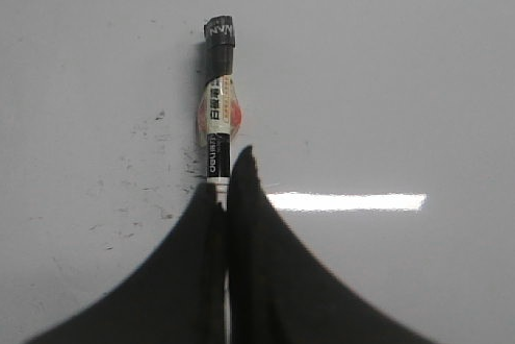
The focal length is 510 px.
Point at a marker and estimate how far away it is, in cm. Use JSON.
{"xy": [220, 114], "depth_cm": 31.3}
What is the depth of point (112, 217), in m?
0.334
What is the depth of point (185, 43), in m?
0.364
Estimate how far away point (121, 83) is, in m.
0.356
